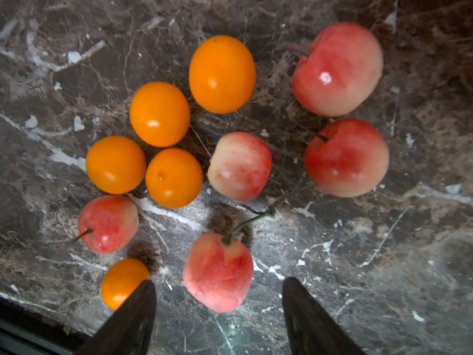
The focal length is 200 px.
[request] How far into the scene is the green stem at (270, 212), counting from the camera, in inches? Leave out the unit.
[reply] 5.2
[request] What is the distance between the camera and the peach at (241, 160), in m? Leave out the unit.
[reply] 0.095
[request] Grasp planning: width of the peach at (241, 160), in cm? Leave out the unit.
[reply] 2.9
